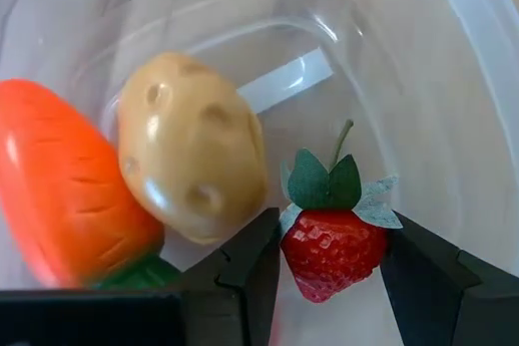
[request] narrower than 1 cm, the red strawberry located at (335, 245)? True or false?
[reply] False.
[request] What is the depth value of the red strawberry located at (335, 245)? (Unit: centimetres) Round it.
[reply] 9 cm.
